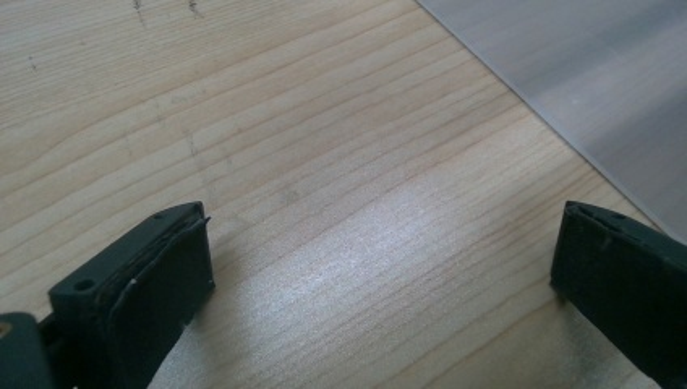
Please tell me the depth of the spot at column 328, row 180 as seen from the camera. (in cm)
11
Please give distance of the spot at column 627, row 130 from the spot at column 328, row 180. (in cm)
10
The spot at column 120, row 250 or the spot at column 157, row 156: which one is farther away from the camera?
spot at column 157, row 156
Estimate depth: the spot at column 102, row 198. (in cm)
11
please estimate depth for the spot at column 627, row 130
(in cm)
12
